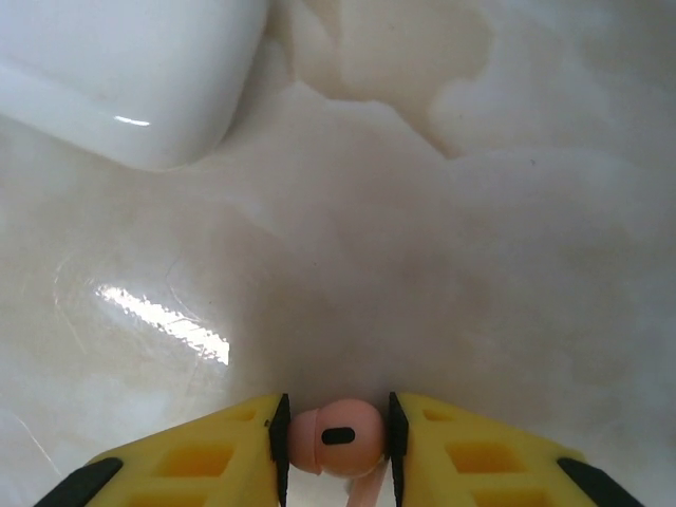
From the fingertips, the distance to the salmon-pink earbud comes to 0.01 metres.
